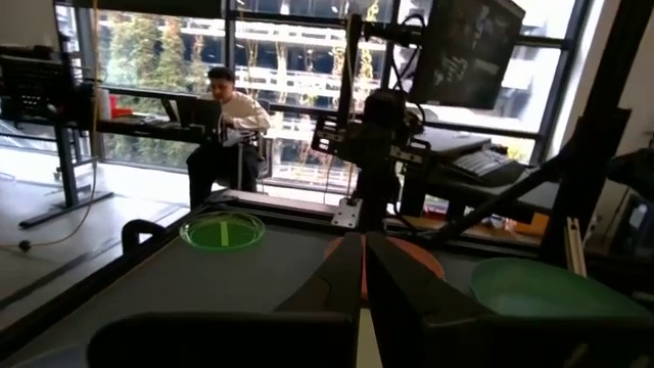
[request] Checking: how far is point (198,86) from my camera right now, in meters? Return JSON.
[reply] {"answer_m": 3.25}
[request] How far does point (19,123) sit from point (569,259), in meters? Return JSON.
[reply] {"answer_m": 2.81}
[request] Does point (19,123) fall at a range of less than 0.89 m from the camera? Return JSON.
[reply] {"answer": false}
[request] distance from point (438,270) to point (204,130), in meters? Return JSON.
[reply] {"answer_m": 1.84}
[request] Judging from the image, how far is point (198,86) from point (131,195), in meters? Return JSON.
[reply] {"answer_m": 1.21}
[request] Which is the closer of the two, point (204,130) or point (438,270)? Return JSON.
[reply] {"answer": "point (438,270)"}
